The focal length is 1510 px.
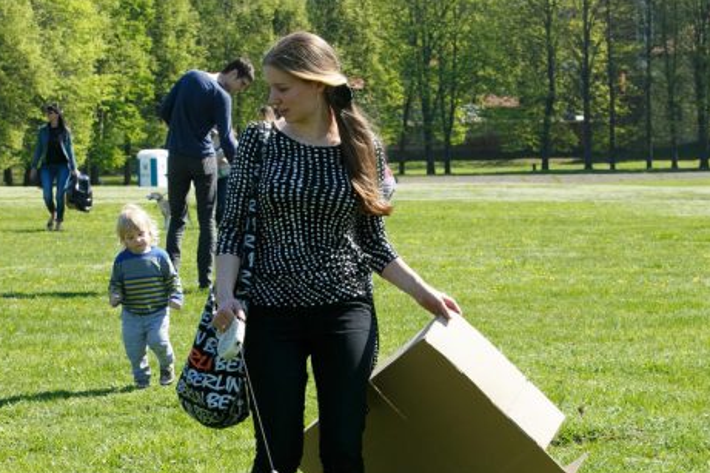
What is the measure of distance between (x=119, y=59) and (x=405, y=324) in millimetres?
61724

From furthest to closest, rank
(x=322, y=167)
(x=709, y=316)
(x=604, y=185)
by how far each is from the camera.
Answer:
(x=604, y=185), (x=709, y=316), (x=322, y=167)

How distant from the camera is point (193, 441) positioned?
27.0 feet

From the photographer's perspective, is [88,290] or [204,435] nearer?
[204,435]

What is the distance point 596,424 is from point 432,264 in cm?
982

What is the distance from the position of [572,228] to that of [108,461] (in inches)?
698

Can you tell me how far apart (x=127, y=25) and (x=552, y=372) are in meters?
64.2

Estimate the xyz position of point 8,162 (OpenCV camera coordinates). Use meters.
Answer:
(-14.56, -3.13, 62.87)

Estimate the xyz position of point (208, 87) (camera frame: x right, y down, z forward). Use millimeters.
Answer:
(-1336, -1361, 13791)

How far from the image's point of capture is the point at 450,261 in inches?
737

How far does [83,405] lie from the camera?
30.3 feet

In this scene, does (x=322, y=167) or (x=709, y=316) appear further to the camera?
(x=709, y=316)

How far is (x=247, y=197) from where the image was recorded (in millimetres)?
5236

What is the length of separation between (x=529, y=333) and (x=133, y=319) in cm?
377

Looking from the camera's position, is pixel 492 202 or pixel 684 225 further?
pixel 492 202

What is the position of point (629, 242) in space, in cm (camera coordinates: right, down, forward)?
(385, 10, 2153)

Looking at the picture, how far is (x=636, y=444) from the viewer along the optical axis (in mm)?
8129

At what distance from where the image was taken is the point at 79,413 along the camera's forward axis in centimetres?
902

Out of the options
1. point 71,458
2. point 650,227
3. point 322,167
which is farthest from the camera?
point 650,227

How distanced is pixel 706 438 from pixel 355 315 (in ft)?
11.8

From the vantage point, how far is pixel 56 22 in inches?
2585

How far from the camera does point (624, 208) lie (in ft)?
106

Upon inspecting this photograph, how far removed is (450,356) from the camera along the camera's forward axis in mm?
5446
